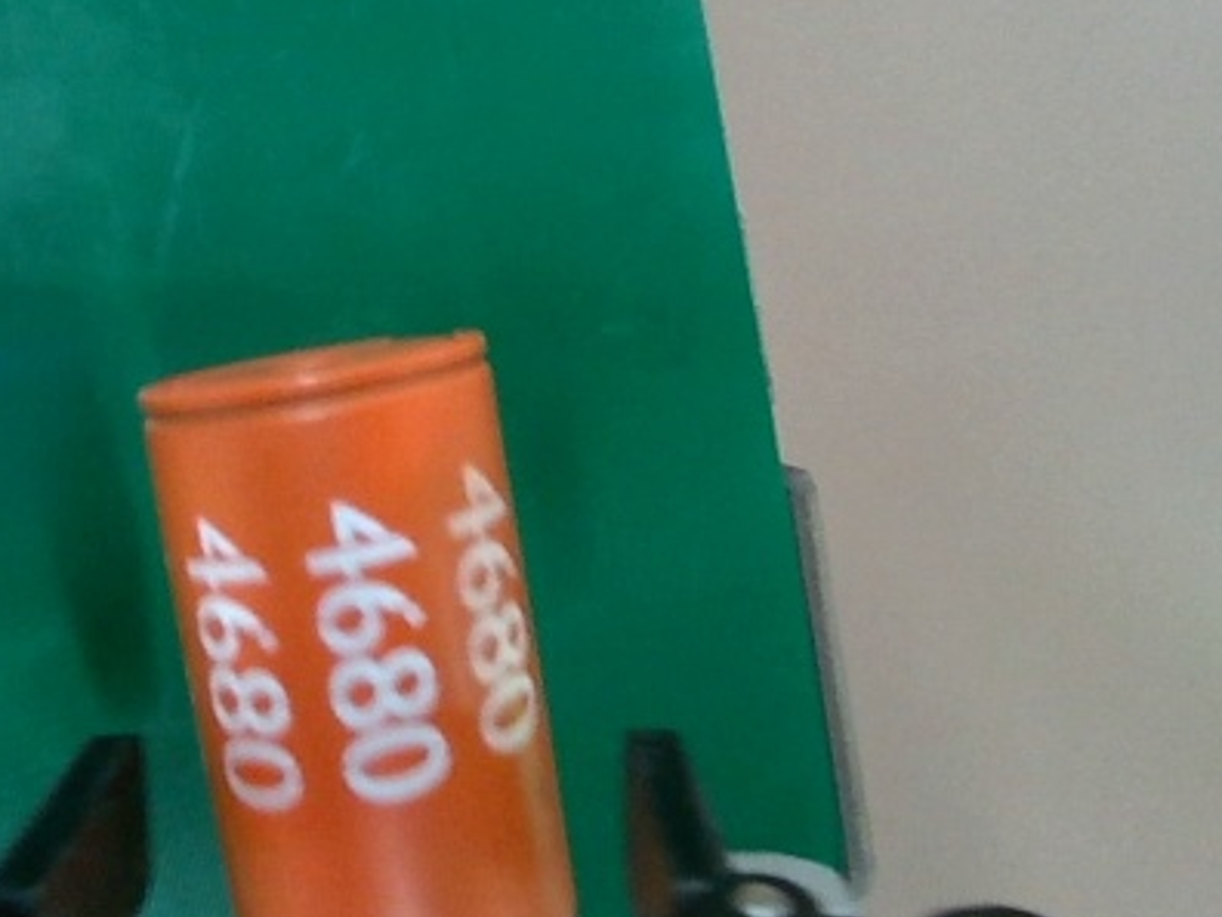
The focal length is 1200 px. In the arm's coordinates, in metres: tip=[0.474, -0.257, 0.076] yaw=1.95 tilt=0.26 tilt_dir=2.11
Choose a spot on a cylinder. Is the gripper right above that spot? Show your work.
Cylinder: at (365, 674)
Where the gripper would land: (388, 786)
Offset right in the picture ≈ -0.007 m
Offset up in the picture ≈ 0.025 m
Picture right, in the arm's axes = (cos(yaw), sin(yaw)) = (cos(1.95), sin(1.95)) = (-0.370, 0.929)
Picture up, in the arm's axes = (-sin(yaw), cos(yaw)) = (-0.929, -0.370)
Move = offset right × picture right + offset up × picture up = -0.007 × (-0.370, 0.929) + 0.025 × (-0.929, -0.370) = (-0.021, -0.016) m
Target = tip + move = (0.474, -0.257) + (-0.021, -0.016) = (0.453, -0.273) m
Distance to move = √((-0.021)² + (-0.016)²) = 0.026 m
Lined up (within 0.02 m)? 0.026 ≥ 0.02, so no
